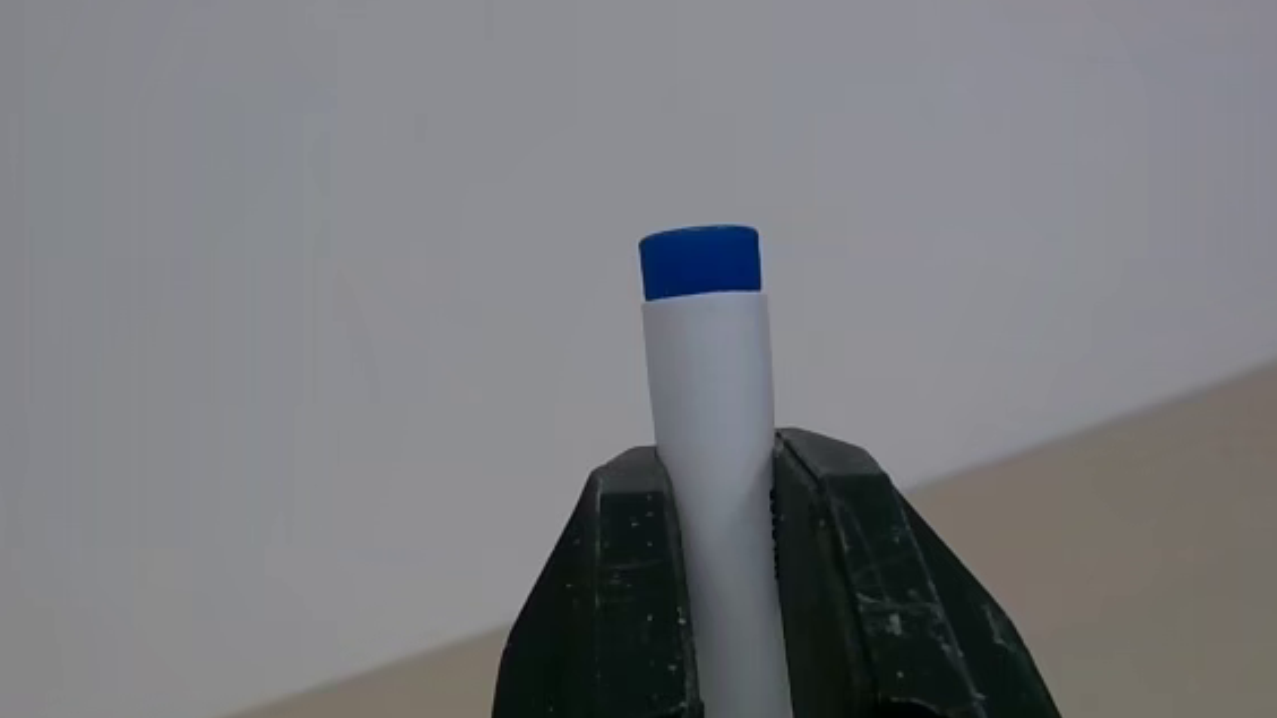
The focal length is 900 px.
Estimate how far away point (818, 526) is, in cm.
7.5
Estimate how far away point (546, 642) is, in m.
0.07
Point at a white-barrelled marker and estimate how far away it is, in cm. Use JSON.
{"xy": [705, 311], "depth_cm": 9.0}
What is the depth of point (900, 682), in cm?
6.1
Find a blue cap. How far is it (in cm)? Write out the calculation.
Location: (689, 259)
Endpoints: (640, 266), (760, 256)
Size in the image = sqrt((760 - 640)^2 + (266 - 256)^2) = 120 px
True size: about 1.3 cm
Distance = focal length * true size / size in the image = 900 * 1.3 / 120 = 9.8 cm
